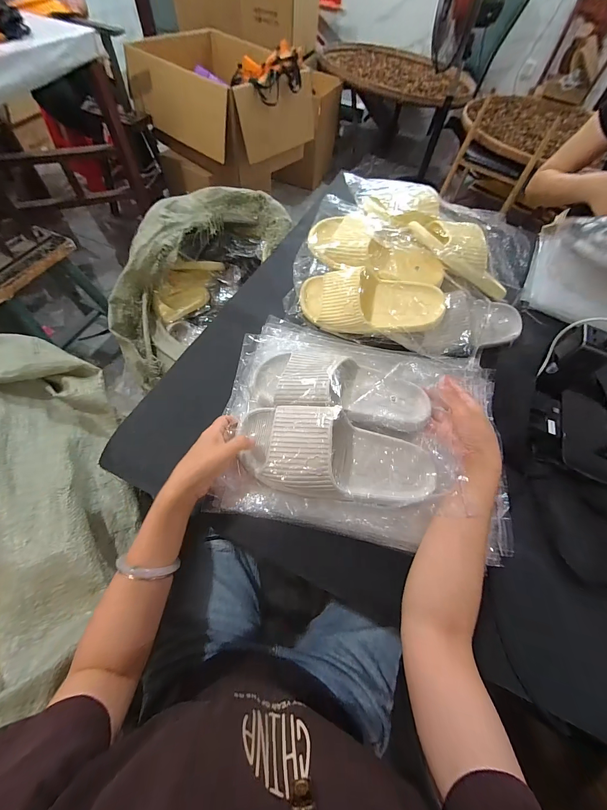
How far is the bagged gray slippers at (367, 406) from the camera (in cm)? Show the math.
Opposite edges: (238, 364), (490, 416)
Real size ≈ 37.4 cm
Size in pixels = √((490 - 238)² + (416 - 364)²) = 257 px
Focal length ≈ 300 px
Depth = focal length · real size / size in pixels = 300 · 37.4 / 257 = 43.7 cm
